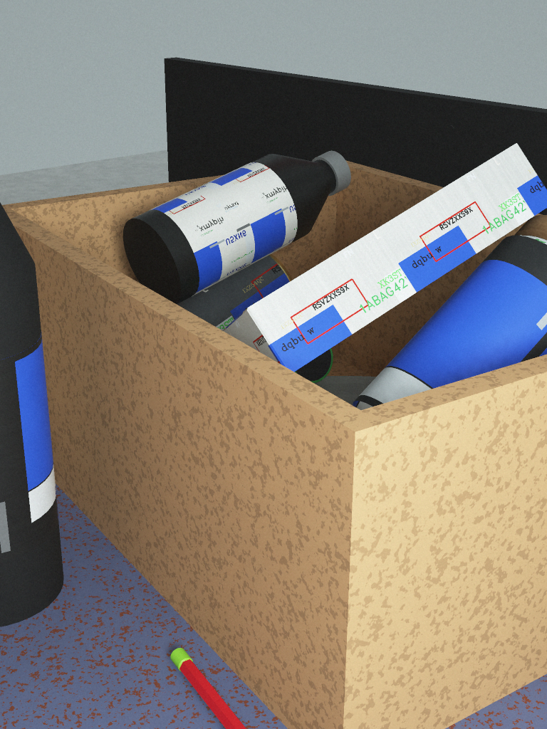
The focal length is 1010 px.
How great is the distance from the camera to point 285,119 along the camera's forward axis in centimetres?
118.0

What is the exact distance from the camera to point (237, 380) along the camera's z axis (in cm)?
43.3

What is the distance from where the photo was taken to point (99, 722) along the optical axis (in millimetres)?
468

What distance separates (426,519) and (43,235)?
31.8 centimetres

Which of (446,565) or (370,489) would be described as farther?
(446,565)

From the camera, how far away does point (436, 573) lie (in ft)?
1.386

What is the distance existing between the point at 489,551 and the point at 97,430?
0.249m

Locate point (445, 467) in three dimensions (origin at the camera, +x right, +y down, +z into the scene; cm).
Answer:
(6.9, 4.1, 40.3)

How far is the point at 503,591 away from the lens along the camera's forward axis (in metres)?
0.455

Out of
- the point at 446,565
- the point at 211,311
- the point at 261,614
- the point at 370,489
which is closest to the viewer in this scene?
the point at 370,489

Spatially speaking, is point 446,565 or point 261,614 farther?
point 261,614

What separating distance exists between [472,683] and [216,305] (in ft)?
1.057

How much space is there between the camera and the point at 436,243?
49.7cm

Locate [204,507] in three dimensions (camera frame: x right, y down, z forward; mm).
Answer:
(-33, 70, 488)

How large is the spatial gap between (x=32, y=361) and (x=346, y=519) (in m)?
0.196

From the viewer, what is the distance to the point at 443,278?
735 millimetres

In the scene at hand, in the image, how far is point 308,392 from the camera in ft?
1.311

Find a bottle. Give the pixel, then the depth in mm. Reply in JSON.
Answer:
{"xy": [230, 222], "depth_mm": 656}
